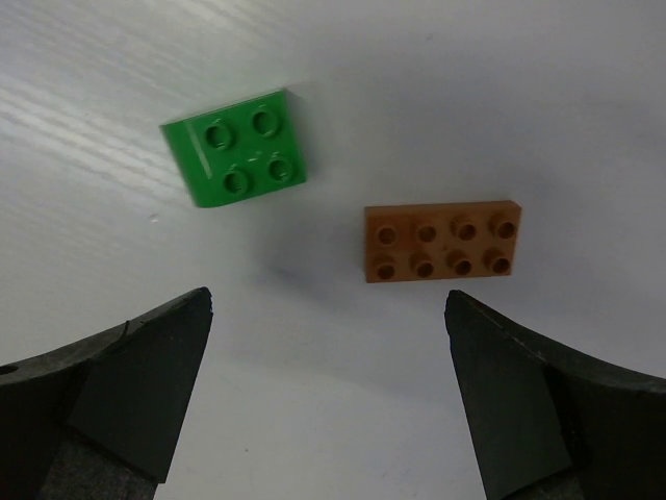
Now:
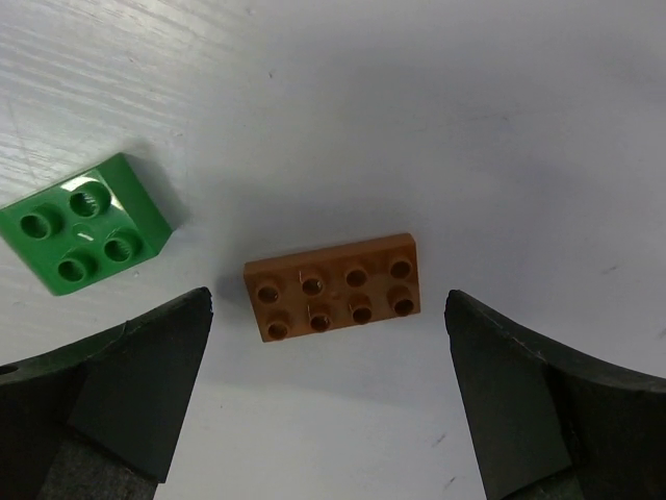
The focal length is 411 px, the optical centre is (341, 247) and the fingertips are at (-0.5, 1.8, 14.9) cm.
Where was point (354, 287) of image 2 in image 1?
[462, 241]
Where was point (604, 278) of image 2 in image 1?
out of view
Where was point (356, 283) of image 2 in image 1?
[465, 237]
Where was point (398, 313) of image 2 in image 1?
[495, 271]
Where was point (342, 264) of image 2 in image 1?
[455, 218]
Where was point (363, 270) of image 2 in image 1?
[474, 226]
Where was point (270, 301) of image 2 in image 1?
[387, 242]
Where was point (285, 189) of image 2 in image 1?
[417, 145]
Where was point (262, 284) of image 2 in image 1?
[384, 225]
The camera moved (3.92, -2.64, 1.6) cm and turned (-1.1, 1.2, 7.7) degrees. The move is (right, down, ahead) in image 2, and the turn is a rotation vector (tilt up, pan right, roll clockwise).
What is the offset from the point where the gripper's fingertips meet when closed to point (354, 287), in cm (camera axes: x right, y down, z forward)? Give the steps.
Match in image 1: (462, 241)
Lens distortion: small
Without the rotation = (462, 241) rotated by (1.1, -1.2, -7.7) degrees = (450, 218)
Parallax in x = 450 - 354 = 96 px
Pixels from centre = 450 - 341 = 109 px
Depth = (focal length × move right - pixels from centre × move ahead) / parallax = (411 × 3.92 - 109 × 1.6) / 96 = (1611.12 - 174.4) / 96 = 1436.72 / 96 = 15.0 cm
Right of the camera = (x - centre x) × depth / focal length = (354 - 341) × 15.0 / 411 = 0.5 cm
Down from the camera = (y - centre y) × depth / focal length = (287 - 247) × 15.0 / 411 = 1.5 cm
From the fingertips = (right, down, depth) - fingertips = (0.5, 1.5, 15.0) - (-0.5, 1.8, 14.9) = (1.0, -0.3, 0.1) cm
Between the fingers? yes
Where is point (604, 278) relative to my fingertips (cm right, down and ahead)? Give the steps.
Match in image 1: out of view, so can't triangulate
Depth by eye ≈ 17.4 cm
Right of the camera ≈ 11.3 cm
Down from the camera ≈ 1.3 cm
From the fingertips = (right, down, depth) - fingertips = (11.3, 1.3, 17.4) - (-0.5, 1.8, 14.9) = (11.8, -0.5, 2.5) cm
Between the fingers? no
